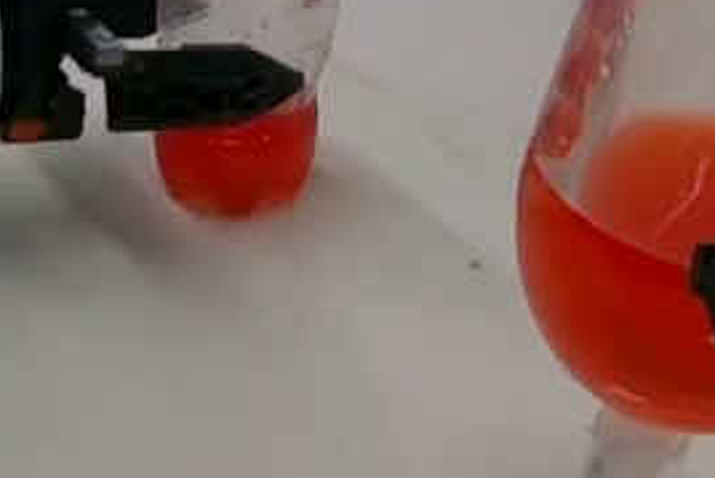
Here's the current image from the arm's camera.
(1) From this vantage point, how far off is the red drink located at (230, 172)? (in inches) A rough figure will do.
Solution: 16 inches
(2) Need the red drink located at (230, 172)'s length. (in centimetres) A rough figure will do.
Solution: 6 centimetres
